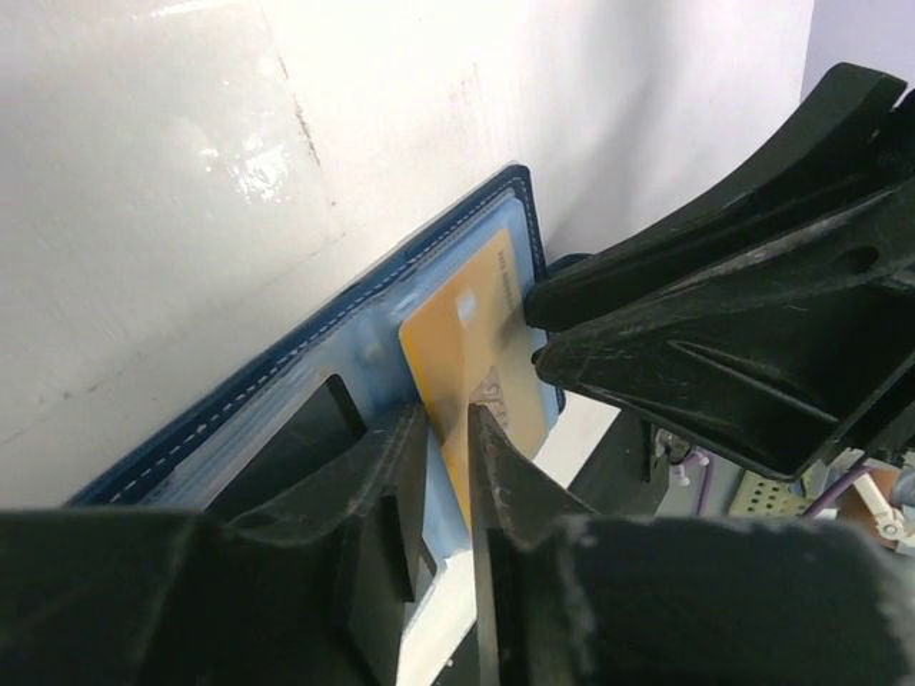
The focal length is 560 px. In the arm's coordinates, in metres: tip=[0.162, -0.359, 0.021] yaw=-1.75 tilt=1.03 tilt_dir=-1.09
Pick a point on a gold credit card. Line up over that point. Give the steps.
Gold credit card: at (465, 342)
Going straight down, the gripper lands at: (433, 404)
Error right in the picture ≈ 0.015 m
Error up in the picture ≈ 0.014 m
Picture right, in the arm's axes = (cos(yaw), sin(yaw)) = (cos(-1.75), sin(-1.75)) = (-0.178, -0.984)
Picture up, in the arm's axes = (-sin(yaw), cos(yaw)) = (0.984, -0.178)
Move = error right * picture right + error up * picture up = 0.015 * (-0.178, -0.984) + 0.014 * (0.984, -0.178) = (0.011, -0.017) m
Target = tip + move = (0.162, -0.359) + (0.011, -0.017) = (0.173, -0.376) m
Distance to move = sqrt(0.011^2 + (-0.017)^2) = 0.02025 m
Lined up already (within 0.02 m)? 0.02025 >= 0.02, so no
